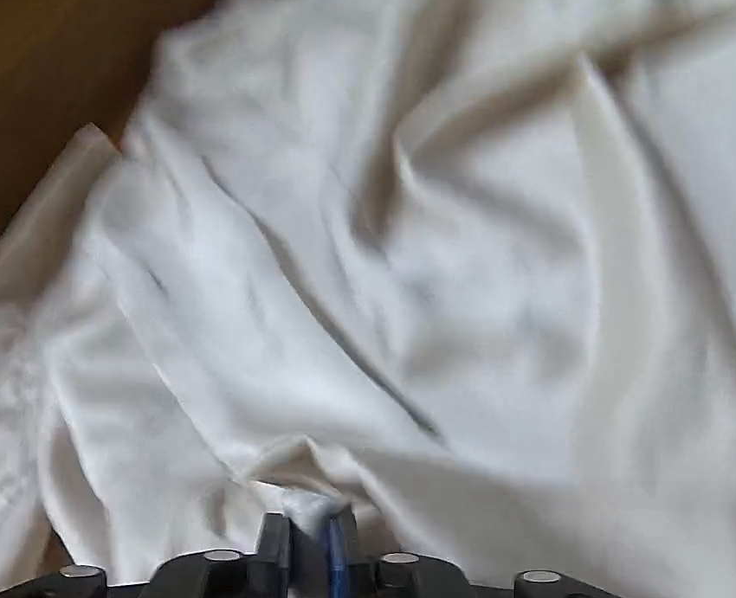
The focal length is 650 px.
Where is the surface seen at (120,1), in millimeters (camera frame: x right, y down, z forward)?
(-147, -188, 353)

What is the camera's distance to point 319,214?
24.3 cm

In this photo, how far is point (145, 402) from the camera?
0.221m

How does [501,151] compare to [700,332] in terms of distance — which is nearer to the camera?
[700,332]

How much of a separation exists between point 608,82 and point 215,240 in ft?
0.548

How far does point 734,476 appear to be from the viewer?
5.53 inches

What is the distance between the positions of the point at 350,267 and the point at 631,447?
11.0cm

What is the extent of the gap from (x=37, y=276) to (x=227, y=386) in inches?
5.77

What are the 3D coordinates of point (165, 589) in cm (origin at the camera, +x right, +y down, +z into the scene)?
(-2.9, 4.2, 8.4)

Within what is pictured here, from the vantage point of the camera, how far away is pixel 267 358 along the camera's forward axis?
21.2 cm

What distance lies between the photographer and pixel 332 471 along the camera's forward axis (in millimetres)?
169

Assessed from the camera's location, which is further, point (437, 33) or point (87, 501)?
point (437, 33)

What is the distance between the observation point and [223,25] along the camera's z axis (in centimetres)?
34.7

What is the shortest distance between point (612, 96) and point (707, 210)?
0.058 metres

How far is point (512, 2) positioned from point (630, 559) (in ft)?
0.786

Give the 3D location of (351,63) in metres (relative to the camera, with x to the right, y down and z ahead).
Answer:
(-0.006, -0.105, 0.277)

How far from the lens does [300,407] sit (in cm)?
19.6

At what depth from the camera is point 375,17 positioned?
0.947ft

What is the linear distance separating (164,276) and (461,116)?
13.1 cm

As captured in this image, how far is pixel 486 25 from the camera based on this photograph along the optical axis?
0.271 metres
